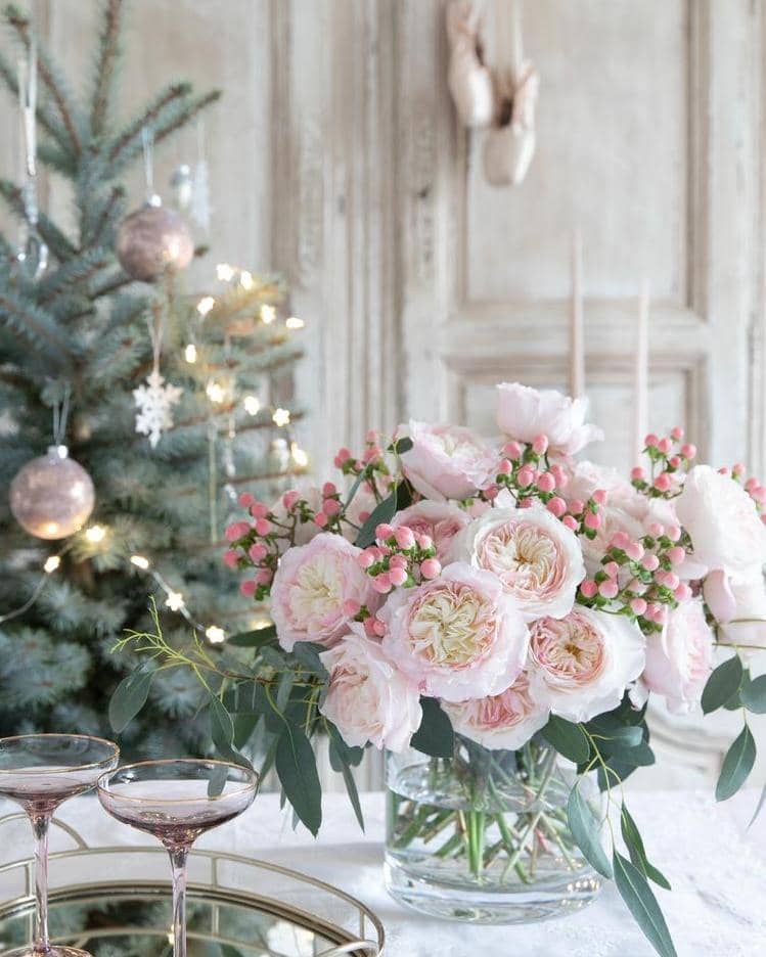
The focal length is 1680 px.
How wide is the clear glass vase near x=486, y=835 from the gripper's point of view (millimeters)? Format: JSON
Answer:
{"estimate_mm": 138}
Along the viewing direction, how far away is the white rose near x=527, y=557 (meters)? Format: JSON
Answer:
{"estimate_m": 0.962}
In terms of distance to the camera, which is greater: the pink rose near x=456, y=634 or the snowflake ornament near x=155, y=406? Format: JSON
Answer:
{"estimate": "snowflake ornament"}
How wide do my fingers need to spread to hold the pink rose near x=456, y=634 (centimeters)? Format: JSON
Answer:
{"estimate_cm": 8.6}
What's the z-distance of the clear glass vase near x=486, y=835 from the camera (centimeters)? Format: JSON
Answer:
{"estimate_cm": 104.2}
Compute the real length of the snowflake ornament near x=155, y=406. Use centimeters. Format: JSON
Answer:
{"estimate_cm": 7.3}
